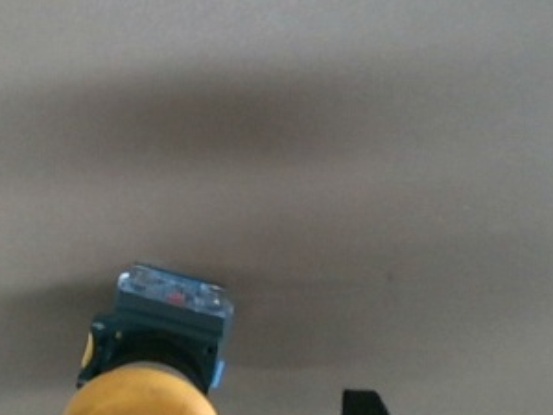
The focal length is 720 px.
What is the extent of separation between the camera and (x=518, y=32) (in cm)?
22.3

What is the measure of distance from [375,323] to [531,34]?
104mm

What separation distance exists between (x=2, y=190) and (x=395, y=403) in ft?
0.49

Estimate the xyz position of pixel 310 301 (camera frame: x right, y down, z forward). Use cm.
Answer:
(1.1, 3.1, 24.3)

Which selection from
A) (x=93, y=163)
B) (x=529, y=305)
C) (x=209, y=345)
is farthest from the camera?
(x=529, y=305)

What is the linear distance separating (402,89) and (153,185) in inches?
3.30

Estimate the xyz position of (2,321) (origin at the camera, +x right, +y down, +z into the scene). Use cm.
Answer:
(-9.4, 3.9, 23.8)

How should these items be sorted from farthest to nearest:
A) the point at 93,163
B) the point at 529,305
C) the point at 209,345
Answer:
the point at 529,305 > the point at 93,163 > the point at 209,345

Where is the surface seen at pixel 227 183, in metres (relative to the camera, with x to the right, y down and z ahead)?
(-0.016, -0.008, 0.230)

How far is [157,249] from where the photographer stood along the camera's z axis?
23.5cm

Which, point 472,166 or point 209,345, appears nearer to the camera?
point 209,345

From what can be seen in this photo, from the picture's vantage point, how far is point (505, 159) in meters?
0.23

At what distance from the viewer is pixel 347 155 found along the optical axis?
0.23m

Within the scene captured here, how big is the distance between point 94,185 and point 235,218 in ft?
0.15

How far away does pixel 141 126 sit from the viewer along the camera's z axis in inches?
8.78

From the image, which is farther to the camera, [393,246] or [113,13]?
[393,246]

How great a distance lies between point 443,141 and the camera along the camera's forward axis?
0.757 ft

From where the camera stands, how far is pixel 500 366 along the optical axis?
0.829 feet

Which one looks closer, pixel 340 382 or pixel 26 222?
pixel 26 222

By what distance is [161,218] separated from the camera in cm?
23.2

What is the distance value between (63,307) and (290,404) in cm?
8.4

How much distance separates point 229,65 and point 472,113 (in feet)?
0.25

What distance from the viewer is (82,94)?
219 mm
